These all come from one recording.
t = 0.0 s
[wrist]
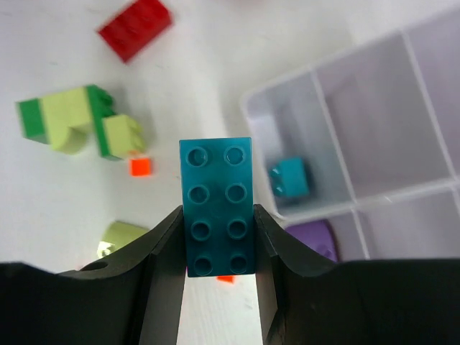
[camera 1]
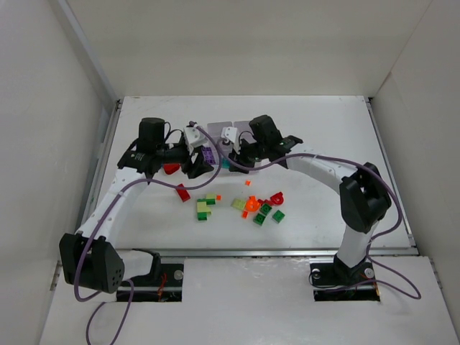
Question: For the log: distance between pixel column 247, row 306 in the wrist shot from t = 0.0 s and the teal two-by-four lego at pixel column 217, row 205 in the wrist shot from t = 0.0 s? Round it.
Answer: 0.18 meters

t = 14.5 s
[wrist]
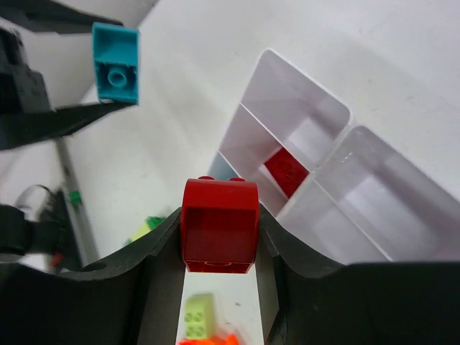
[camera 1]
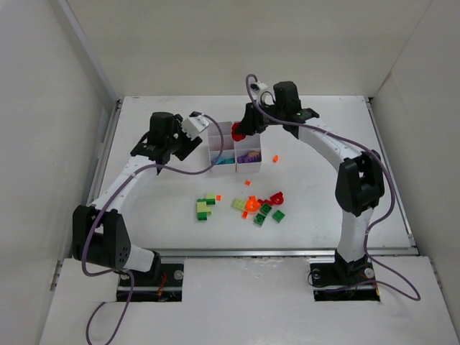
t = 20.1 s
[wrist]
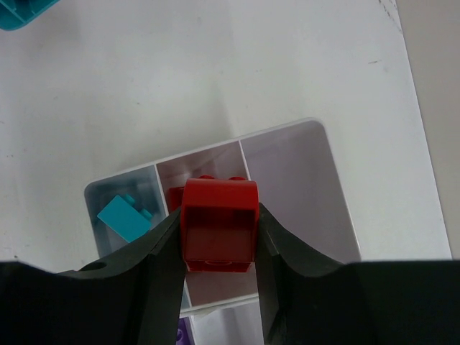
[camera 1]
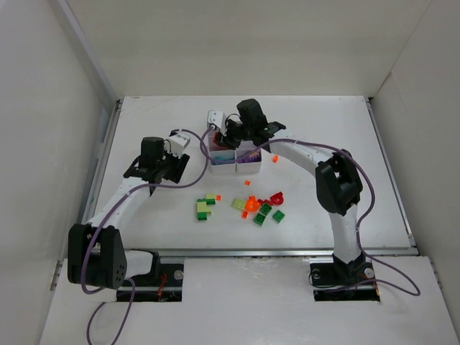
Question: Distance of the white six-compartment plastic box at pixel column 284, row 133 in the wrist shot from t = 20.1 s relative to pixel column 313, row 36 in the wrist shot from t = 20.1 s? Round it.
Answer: 0.23 meters

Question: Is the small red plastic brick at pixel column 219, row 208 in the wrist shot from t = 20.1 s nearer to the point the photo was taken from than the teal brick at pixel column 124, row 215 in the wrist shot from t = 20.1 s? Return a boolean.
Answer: true

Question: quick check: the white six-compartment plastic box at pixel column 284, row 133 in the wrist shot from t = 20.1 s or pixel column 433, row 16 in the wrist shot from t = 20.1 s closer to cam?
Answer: the white six-compartment plastic box at pixel column 284, row 133 in the wrist shot from t = 20.1 s

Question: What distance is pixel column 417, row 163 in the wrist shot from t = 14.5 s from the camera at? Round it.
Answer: 0.27 meters

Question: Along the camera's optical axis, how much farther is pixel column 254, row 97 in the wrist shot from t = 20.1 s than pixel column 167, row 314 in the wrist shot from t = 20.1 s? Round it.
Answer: 0.22 meters

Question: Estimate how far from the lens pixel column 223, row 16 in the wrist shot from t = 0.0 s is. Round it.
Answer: 0.28 meters

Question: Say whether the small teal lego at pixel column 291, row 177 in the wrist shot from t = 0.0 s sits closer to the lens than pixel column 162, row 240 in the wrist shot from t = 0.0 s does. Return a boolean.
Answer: false

